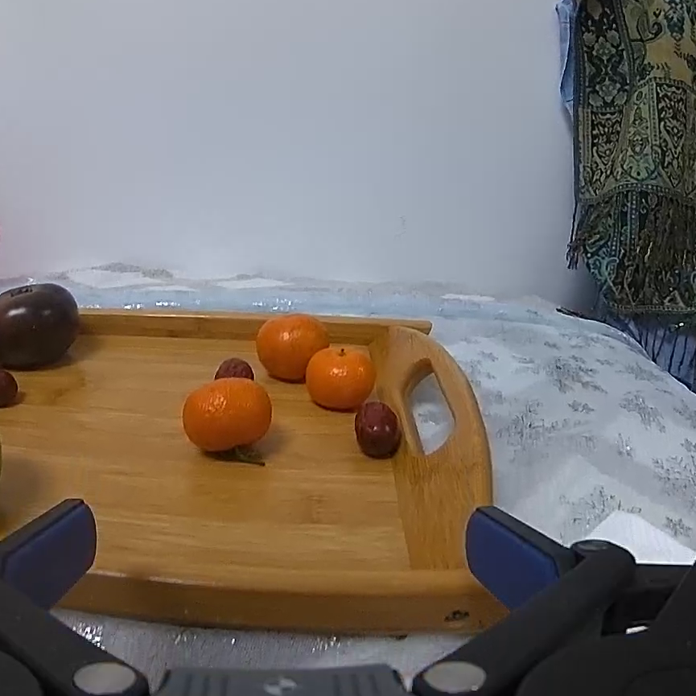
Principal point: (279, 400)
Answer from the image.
- Could you estimate the x, y, z coordinates of the smaller tangerine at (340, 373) relative to the camera? I'd like them in m, and the axes are x right, y down, z forward.
= (0.031, 0.007, 0.312)
